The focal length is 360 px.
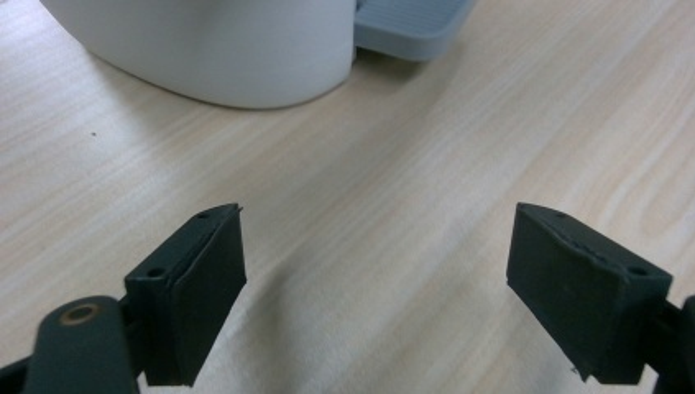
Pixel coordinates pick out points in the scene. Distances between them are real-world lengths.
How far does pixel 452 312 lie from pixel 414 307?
0.01 metres

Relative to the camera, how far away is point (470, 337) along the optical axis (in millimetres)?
110

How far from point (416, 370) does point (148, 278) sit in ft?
0.26

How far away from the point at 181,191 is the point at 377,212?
0.249 ft

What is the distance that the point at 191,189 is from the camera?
13.9cm

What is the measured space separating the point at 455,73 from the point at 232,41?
0.10 meters

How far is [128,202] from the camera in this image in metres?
0.14

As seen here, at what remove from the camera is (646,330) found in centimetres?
6.3

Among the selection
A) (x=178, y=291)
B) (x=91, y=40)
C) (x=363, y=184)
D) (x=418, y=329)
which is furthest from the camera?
(x=91, y=40)

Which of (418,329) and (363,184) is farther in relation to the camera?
(363,184)

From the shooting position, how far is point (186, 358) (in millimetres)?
66

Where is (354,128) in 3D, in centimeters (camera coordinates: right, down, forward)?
(0.3, -2.9, 15.4)

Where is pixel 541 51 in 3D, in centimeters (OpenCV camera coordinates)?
(9.9, -7.4, 18.0)

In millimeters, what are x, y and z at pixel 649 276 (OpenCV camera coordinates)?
(52, 14, 60)

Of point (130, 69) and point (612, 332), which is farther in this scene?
point (130, 69)

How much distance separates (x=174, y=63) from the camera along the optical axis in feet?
0.47

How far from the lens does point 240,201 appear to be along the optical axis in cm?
13.6

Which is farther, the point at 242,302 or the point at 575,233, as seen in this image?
the point at 242,302

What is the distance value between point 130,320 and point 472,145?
0.13 metres

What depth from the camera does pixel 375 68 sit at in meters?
0.17

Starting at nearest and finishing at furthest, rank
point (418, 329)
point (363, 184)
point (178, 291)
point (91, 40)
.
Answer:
point (178, 291), point (418, 329), point (363, 184), point (91, 40)

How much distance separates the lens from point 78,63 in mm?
179

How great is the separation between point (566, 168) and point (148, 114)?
0.18m
